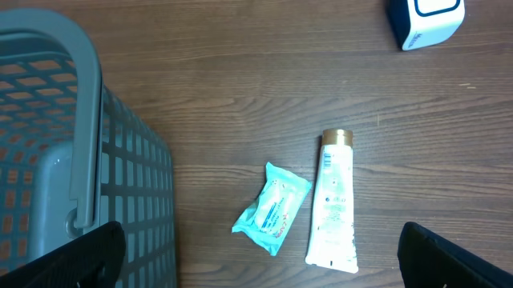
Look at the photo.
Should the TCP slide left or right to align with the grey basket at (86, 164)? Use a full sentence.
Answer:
Aligning the TCP with the grey basket at (86, 164) requires a shift to the left.
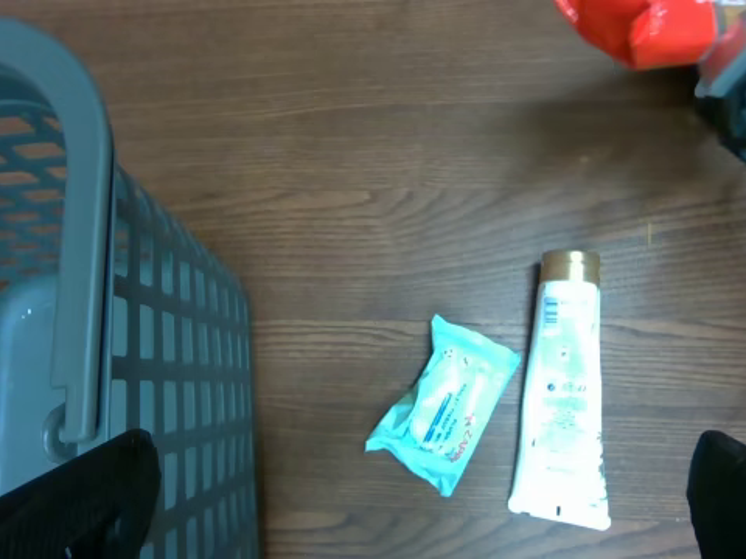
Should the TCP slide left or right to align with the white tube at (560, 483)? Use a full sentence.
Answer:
Aligning the TCP with the white tube at (560, 483) requires a shift to the right.
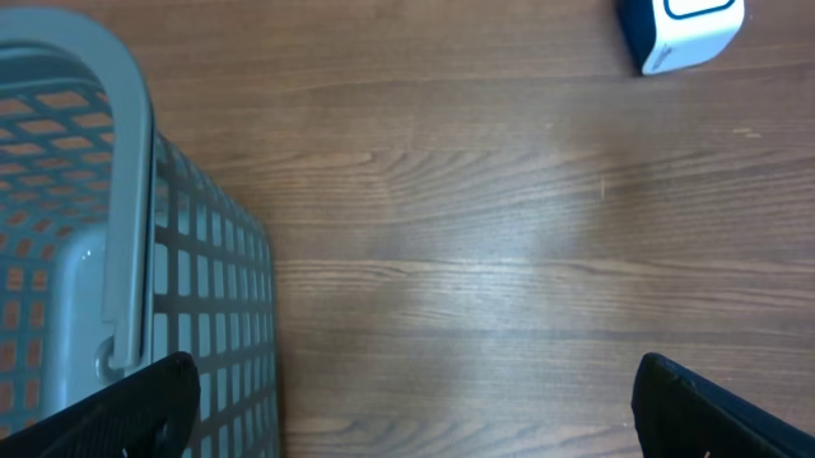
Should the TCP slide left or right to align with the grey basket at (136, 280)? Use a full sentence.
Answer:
Aligning the TCP with the grey basket at (136, 280) requires a shift to the left.
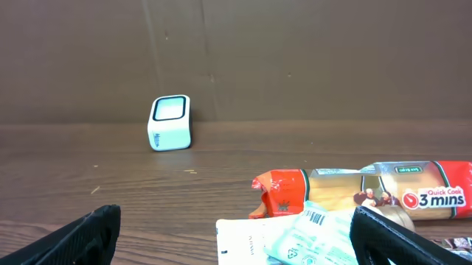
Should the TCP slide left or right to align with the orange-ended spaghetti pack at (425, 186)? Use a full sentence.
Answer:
Aligning the TCP with the orange-ended spaghetti pack at (425, 186) requires a shift to the right.
